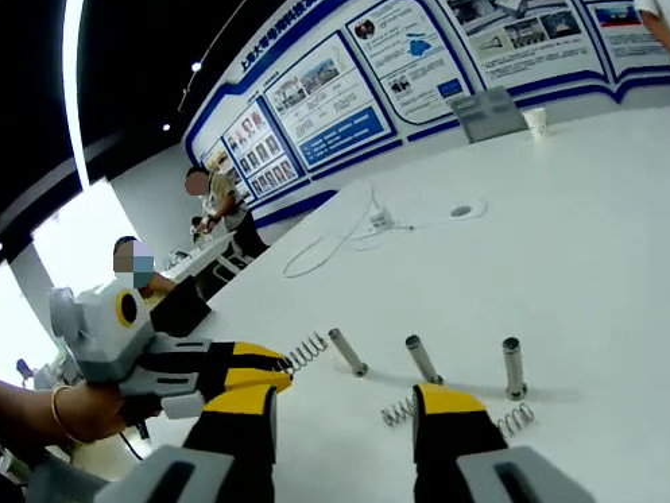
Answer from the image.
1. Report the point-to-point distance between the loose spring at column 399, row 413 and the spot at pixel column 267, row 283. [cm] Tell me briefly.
approx 51 centimetres
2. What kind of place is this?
It looks like an indoor workspace or showroom with information panels along the wall.
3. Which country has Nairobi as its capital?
Nairobi is the capital of Kenya.
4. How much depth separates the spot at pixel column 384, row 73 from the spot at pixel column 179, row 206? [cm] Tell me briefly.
Around 232 centimetres deeper.
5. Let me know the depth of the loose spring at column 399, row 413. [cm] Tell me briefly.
Somewhere near 20 centimetres.
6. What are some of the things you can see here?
There are metal pins, coiled springs, a white cable, a cup, grippers with yellow tips, and a few people.
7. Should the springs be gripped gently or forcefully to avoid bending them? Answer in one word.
Gently
